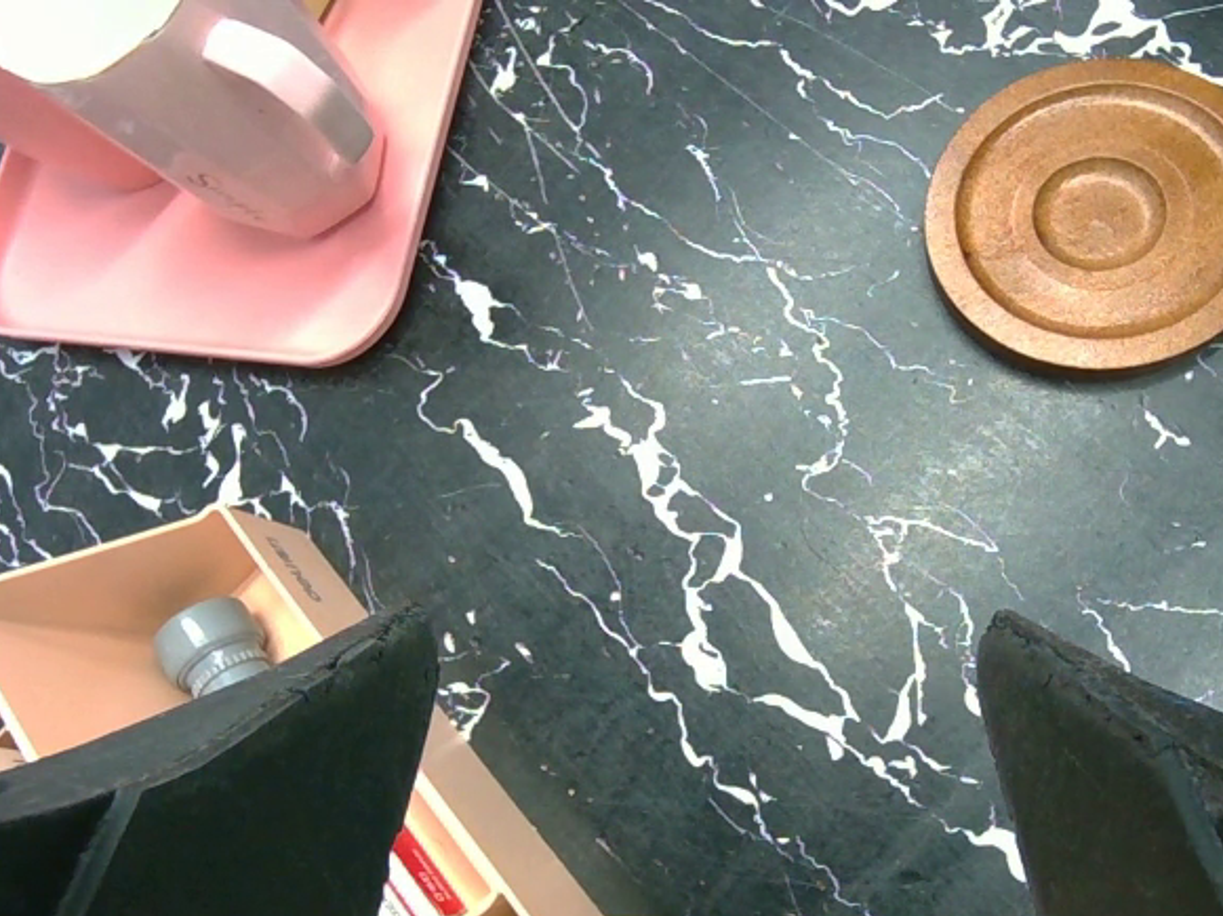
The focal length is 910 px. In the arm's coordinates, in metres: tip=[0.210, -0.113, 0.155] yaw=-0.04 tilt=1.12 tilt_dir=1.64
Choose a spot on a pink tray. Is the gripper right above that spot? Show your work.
Pink tray: pixel (99, 268)
Spot straight below the gripper: (805, 676)
Gap right in the image ≈ -0.305 m
Gap up in the image ≈ 0.177 m
Image right, in the arm's axes = (cos(yaw), sin(yaw)) = (cos(-0.04), sin(-0.04)) = (0.999, -0.040)
Image up, in the arm's axes = (-sin(yaw), cos(yaw)) = (0.040, 0.999)
Move = gap right × image right + gap up × image up = -0.305 × (0.999, -0.040) + 0.177 × (0.040, 0.999) = (-0.298, 0.189) m
Target = tip + move = (0.210, -0.113) + (-0.298, 0.189) = (-0.088, 0.076) m
Length of the move = √((-0.298)² + 0.189²) = 0.353 m
Lined up (within 0.02 m)? 0.353 ≥ 0.02, so no
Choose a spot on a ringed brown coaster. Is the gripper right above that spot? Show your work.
Ringed brown coaster: pixel (1110, 198)
Spot straight below the gripper: (805, 676)
Gap right in the image ≈ 0.102 m
Gap up in the image ≈ 0.150 m
Image right, in the arm's axes = (cos(yaw), sin(yaw)) = (cos(-0.04), sin(-0.04)) = (0.999, -0.040)
Image up, in the arm's axes = (-sin(yaw), cos(yaw)) = (0.040, 0.999)
Move = gap right × image right + gap up × image up = 0.102 × (0.999, -0.040) + 0.150 × (0.040, 0.999) = (0.108, 0.146) m
Target = tip + move = (0.210, -0.113) + (0.108, 0.146) = (0.318, 0.033) m
Length of the move = √(0.108² + 0.146²) = 0.182 m
Lined up (within 0.02 m)? 0.182 ≥ 0.02, so no
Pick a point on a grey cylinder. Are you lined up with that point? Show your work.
Grey cylinder: pixel (211, 636)
Spot straight below the gripper: (805, 676)
Gap right in the image ≈ -0.200 m
Gap up in the image ≈ 0.013 m
Image right, in the arm's axes = (cos(yaw), sin(yaw)) = (cos(-0.04), sin(-0.04)) = (0.999, -0.040)
Image up, in the arm's axes = (-sin(yaw), cos(yaw)) = (0.040, 0.999)
Move = gap right × image right + gap up × image up = -0.200 × (0.999, -0.040) + 0.013 × (0.040, 0.999) = (-0.199, 0.021) m
Target = tip + move = (0.210, -0.113) + (-0.199, 0.021) = (0.011, -0.092) m
Length of the move = √((-0.199)² + 0.021²) = 0.200 m
Lined up (within 0.02 m)? 0.200 ≥ 0.02, so no
